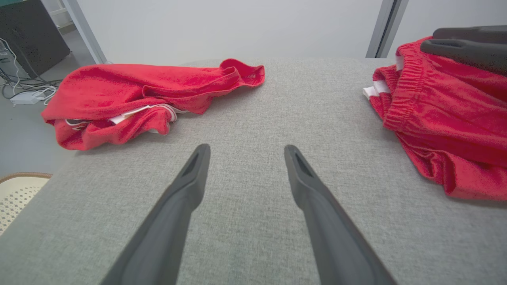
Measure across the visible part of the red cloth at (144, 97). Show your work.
Actual size ≈ 27.5 cm
Opposite edges: (41, 115), (264, 77)
Apparent size = √((264 - 41)² + (115 - 77)²) = 226 px
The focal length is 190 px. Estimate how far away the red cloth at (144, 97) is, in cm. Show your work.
Distance = focal length · actual size / apparent size = 190 · 27.5 / 226 = 23.1 cm
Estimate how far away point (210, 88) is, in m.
0.216
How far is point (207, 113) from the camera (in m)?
0.242
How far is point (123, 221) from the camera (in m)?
0.155
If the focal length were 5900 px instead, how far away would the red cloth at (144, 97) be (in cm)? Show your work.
Distance = focal length · actual size / apparent size = 5900 · 27.5 / 226 = 717.9 cm
